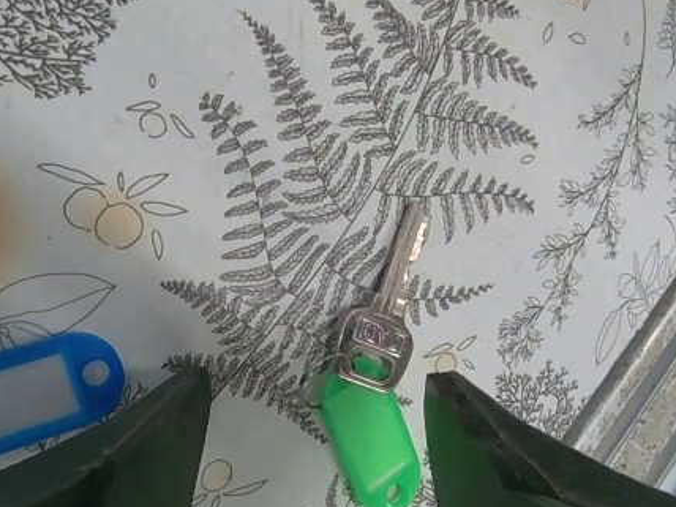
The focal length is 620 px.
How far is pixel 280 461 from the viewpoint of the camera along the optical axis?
15.9 cm

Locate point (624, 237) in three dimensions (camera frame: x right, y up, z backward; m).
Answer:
(0.098, 0.005, -0.212)

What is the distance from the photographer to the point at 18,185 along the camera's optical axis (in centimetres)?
13.1

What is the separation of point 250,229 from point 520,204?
0.087 meters

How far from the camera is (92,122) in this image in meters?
0.137

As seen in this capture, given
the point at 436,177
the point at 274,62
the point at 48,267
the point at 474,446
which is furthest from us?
the point at 436,177

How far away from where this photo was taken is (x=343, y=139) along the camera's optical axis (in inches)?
6.46

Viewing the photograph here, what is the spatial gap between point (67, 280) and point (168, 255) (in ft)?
0.076

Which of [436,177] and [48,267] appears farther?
[436,177]

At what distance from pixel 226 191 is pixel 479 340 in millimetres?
89

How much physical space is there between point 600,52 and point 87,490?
0.649 feet

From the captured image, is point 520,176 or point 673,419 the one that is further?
point 673,419

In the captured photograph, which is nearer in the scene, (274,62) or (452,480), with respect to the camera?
(452,480)

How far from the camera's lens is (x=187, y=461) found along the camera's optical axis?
124mm

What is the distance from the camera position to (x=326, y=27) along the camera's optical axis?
161mm

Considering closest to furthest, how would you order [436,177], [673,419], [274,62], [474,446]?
[474,446]
[274,62]
[436,177]
[673,419]

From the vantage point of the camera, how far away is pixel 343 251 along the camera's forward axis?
6.50 inches

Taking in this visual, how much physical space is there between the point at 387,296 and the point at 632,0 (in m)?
0.132

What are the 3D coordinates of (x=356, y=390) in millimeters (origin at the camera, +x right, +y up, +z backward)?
(5, -37, -164)

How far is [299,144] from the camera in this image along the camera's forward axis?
0.521ft

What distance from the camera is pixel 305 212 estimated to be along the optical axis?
0.160 m

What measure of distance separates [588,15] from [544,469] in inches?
6.51

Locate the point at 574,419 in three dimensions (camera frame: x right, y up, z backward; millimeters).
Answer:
(80, -56, -205)
